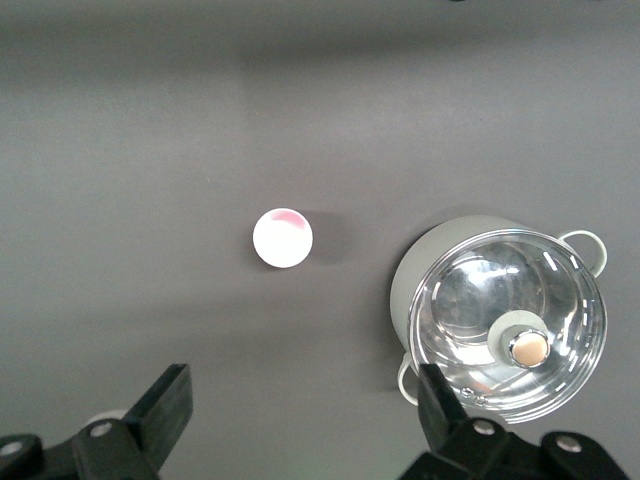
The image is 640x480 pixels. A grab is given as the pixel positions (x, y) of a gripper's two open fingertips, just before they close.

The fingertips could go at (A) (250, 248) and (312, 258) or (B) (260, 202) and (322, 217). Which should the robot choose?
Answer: A

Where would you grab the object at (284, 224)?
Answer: [[256, 220], [312, 248]]

